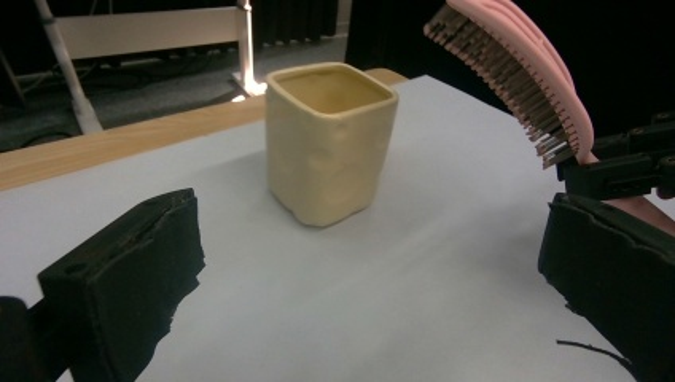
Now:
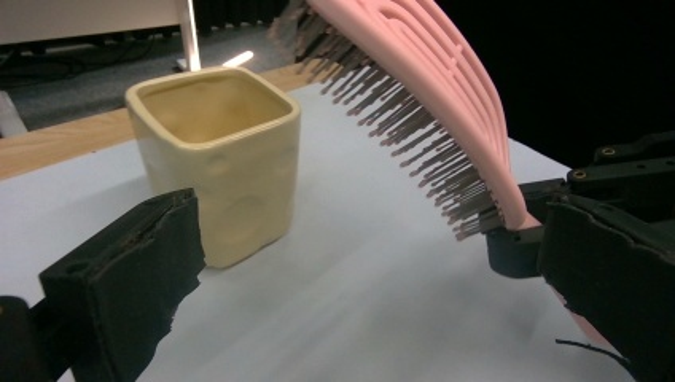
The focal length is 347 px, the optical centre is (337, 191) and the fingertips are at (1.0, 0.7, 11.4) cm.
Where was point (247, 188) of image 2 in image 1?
[354, 156]
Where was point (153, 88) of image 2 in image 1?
[285, 75]
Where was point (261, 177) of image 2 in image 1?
[366, 148]
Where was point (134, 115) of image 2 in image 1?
[275, 95]
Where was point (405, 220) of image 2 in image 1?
[478, 192]
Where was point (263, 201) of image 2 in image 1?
[362, 170]
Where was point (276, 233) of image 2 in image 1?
[364, 202]
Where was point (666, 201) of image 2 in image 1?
out of view
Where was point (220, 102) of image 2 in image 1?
[324, 92]
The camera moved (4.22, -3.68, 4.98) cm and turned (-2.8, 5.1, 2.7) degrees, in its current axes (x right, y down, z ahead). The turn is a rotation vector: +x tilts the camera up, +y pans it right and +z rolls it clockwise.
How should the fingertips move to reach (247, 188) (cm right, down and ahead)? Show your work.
In image 1: (354, 156)
Lens distortion: small
With the camera's turn undone = (354, 156) rotated by (2.8, -5.1, -2.7) degrees = (321, 139)
Parallax in x = 321 - 247 = 74 px
Pixels from centre = 321 - 337 = -16 px
Depth = (focal length · move right - pixels from centre · move ahead) / parallax = (347 · 4.22 - (-16) · 4.98) / 74 = (1464.34 - (-79.68)) / 74 = 1544.02 / 74 = 20.9 cm
Right of the camera = (x - centre x) · depth / focal length = (247 - 337) · 20.9 / 347 = -5.4 cm
Down from the camera = (y - centre y) · depth / focal length = (188 - 191) · 20.9 / 347 = -0.2 cm
Offset = (right, down, depth) - fingertips = (-5.4, -0.2, 20.9) - (1.0, 0.7, 11.4) = (-6.4, -0.9, 9.5) cm
Is that point where the fingertips would close? no
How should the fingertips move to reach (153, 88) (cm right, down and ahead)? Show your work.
In image 1: (285, 75)
Lens distortion: small
With the camera's turn undone = (285, 75) rotated by (2.8, -5.1, -2.7) degrees = (246, 57)
Parallax in x = 246 - 153 = 93 px
Pixels from centre = 246 - 337 = -91 px
Depth = (focal length · move right - pixels from centre · move ahead) / parallax = (347 · 4.22 - (-91) · 4.98) / 93 = (1464.34 - (-453.18)) / 93 = 1917.52 / 93 = 20.6 cm
Right of the camera ≈ -11.1 cm
Down from the camera ≈ -6.2 cm
Offset = (right, down, depth) - fingertips = (-11.1, -6.2, 20.6) - (1.0, 0.7, 11.4) = (-12.1, -6.9, 9.2) cm
Is that point where the fingertips would close? no
